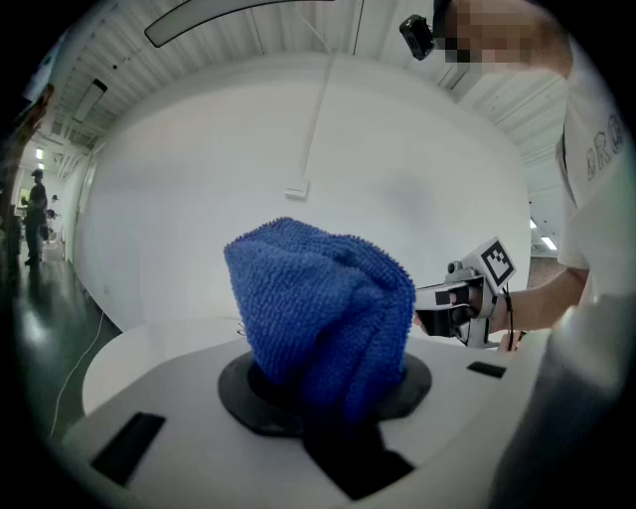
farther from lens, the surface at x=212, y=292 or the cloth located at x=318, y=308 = the surface at x=212, y=292
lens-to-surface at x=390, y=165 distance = 588 millimeters
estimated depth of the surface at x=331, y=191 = 592 millimeters
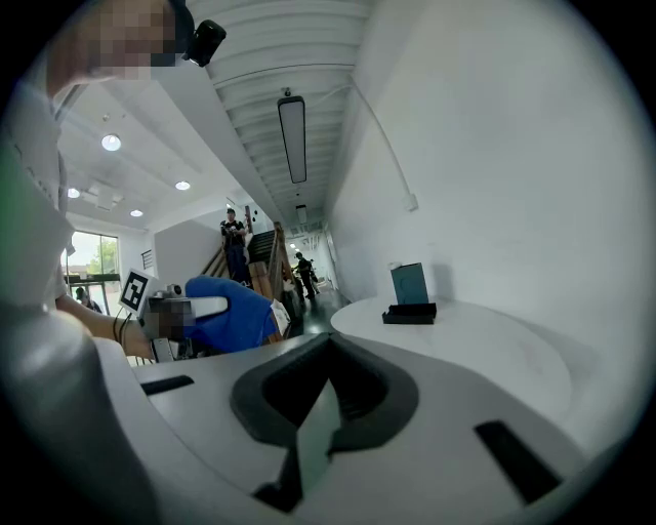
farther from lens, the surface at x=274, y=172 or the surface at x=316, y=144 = the surface at x=274, y=172
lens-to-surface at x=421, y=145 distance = 601 millimeters
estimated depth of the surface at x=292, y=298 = 2923 millimeters
